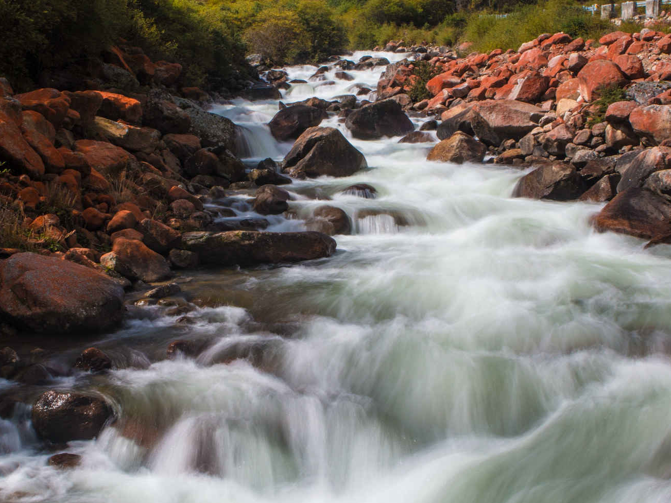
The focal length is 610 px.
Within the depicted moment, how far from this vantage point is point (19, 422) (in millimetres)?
5158

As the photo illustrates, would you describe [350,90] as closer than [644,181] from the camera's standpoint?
No

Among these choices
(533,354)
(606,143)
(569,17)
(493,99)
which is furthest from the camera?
(569,17)

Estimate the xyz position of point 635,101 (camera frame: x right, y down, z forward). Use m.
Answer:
(6.75, -3.39, 14.25)

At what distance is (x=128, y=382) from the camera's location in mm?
5881

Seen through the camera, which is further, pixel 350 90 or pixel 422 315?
pixel 350 90

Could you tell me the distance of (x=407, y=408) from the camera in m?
6.03

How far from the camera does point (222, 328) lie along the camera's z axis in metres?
7.11

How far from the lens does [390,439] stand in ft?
18.4

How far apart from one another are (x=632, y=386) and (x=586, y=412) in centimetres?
64

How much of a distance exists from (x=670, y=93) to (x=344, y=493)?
1252cm

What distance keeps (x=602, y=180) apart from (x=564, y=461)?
850 cm

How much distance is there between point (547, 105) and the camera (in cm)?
1702

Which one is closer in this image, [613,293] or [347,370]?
[347,370]

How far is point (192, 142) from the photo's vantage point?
13807 mm

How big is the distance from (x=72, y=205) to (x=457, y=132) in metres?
10.7

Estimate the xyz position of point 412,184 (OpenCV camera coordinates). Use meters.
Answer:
(1.76, -1.56, 14.33)

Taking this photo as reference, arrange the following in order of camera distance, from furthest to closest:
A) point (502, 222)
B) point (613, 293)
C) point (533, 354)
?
1. point (502, 222)
2. point (613, 293)
3. point (533, 354)

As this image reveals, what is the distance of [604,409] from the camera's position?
19.0ft

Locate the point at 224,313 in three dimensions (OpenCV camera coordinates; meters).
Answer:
(-1.37, 0.77, 7.49)

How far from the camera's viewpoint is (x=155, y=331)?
22.8 feet

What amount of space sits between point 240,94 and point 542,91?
11.0m

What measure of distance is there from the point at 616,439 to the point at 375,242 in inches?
239
